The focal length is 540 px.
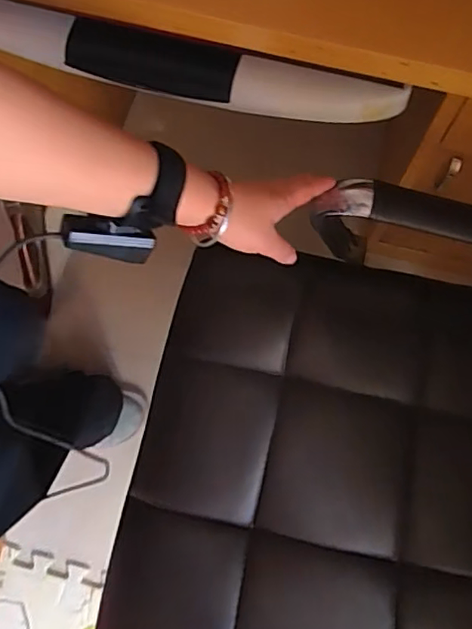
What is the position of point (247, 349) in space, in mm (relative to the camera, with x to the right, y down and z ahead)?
(18, 35, 725)

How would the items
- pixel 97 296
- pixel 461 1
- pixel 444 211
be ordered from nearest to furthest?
pixel 461 1
pixel 444 211
pixel 97 296

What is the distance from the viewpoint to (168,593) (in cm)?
70.9

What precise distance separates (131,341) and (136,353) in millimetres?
27

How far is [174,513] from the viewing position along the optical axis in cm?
72.2

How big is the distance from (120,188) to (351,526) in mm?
499

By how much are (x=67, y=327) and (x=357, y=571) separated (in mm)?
789

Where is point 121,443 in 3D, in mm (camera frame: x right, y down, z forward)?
(-213, 227, 1200)

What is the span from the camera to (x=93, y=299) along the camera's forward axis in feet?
4.073

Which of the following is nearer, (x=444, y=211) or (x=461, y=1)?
(x=461, y=1)

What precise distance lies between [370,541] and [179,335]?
1.067 ft

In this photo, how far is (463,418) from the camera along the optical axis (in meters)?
0.680

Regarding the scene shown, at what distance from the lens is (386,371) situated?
70.4 centimetres

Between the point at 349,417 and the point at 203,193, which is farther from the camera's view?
the point at 349,417

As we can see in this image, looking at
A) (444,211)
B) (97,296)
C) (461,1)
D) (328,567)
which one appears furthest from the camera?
(97,296)

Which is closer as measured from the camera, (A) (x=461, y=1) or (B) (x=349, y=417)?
(A) (x=461, y=1)

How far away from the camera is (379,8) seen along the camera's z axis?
43.6 centimetres

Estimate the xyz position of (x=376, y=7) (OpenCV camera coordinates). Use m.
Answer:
(0.129, -0.285, 0.435)

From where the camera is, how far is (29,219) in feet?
3.954

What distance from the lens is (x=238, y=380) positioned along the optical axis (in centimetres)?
72.4

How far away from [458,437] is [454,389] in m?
0.054

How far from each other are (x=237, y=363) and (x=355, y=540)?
0.777 ft

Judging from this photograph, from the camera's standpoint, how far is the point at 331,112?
0.525 metres
